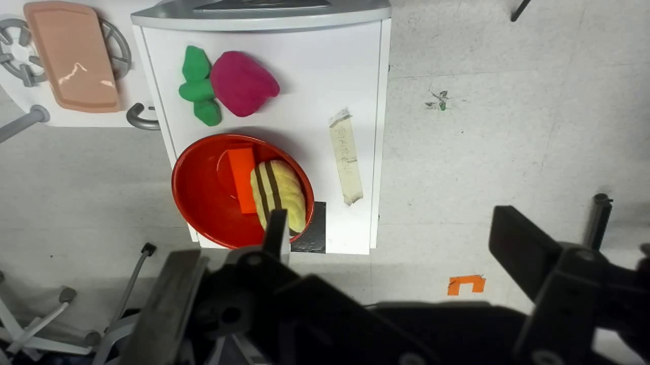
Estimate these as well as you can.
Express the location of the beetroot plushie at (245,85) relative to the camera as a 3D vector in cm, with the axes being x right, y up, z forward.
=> (-7.4, 9.1, 34.6)
